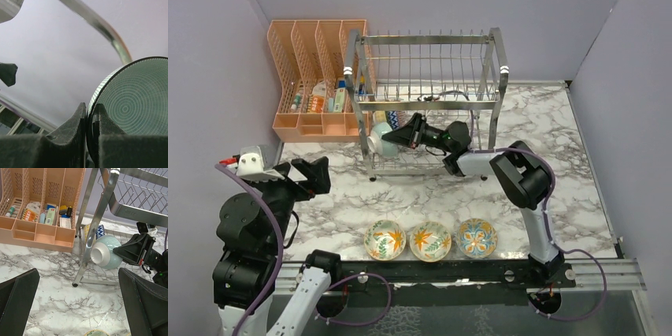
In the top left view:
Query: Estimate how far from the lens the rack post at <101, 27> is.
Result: approximately 0.165 m
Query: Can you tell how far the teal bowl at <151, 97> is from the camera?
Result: approximately 0.167 m
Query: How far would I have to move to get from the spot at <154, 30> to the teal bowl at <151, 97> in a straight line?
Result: approximately 0.409 m
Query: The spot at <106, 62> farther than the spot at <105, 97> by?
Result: approximately 0.446 m
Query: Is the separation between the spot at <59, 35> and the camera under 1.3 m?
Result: yep
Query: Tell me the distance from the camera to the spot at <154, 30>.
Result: approximately 0.497 m
